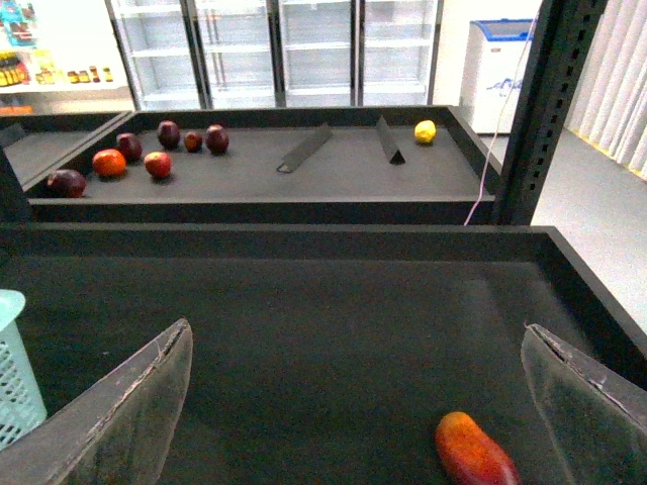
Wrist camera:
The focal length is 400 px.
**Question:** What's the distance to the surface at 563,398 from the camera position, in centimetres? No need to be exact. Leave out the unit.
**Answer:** 8

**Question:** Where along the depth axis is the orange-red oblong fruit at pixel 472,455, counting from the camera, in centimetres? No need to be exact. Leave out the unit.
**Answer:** 43

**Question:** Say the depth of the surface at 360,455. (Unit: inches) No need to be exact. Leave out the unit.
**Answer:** 19

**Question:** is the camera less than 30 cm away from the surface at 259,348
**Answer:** No

